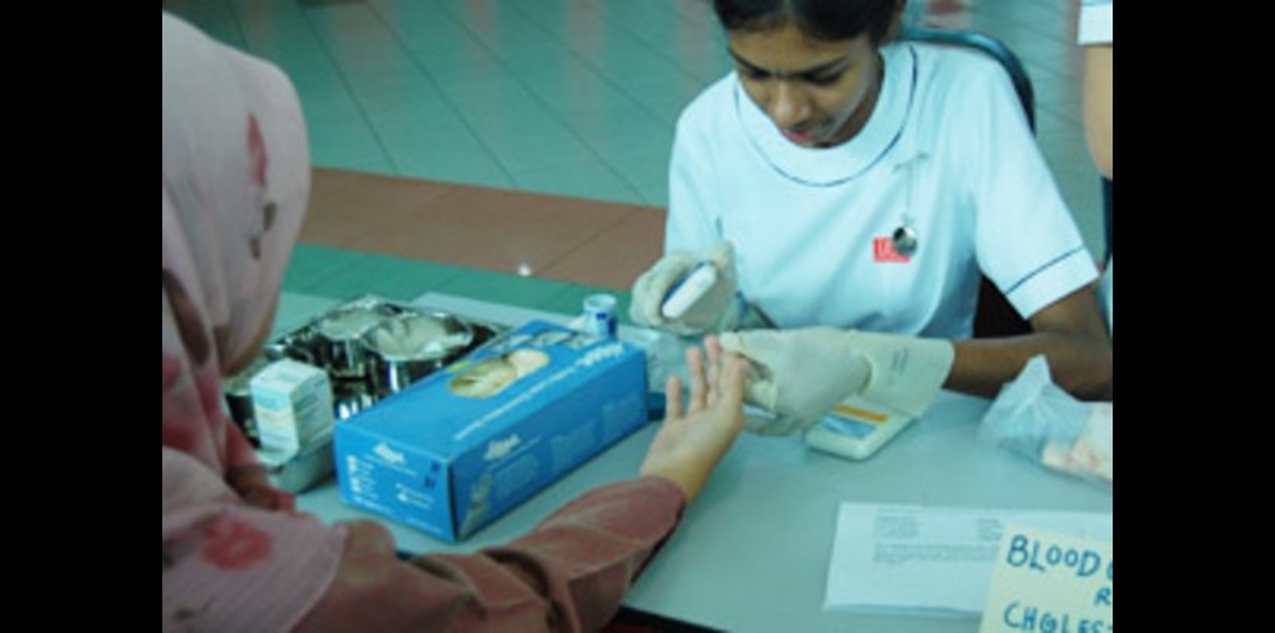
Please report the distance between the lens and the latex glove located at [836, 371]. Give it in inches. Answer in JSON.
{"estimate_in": 57.8}

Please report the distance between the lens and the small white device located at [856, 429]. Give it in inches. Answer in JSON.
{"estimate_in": 58.2}

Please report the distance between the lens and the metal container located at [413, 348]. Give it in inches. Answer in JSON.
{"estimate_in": 60.8}

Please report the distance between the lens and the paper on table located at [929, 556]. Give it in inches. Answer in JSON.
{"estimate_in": 52.1}

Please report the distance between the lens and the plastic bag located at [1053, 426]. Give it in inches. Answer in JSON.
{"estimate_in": 56.3}

